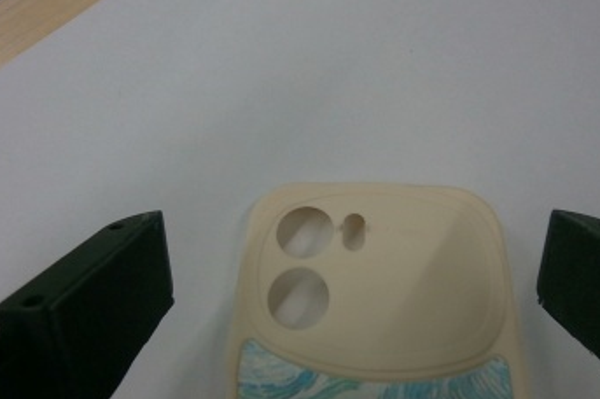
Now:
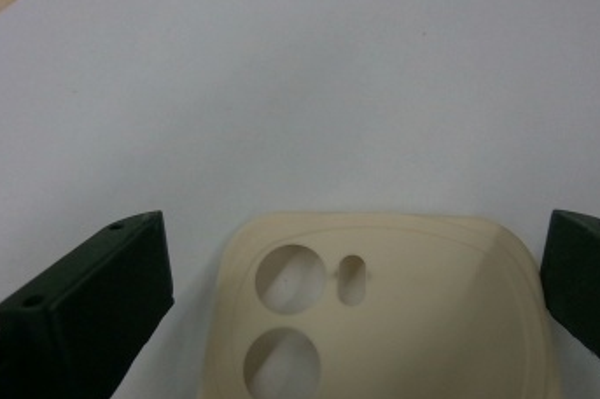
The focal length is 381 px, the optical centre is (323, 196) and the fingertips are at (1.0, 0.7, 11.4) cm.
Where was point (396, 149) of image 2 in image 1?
[391, 138]
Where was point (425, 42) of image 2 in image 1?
[414, 58]
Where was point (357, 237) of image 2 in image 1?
[358, 200]
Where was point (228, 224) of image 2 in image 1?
[252, 194]
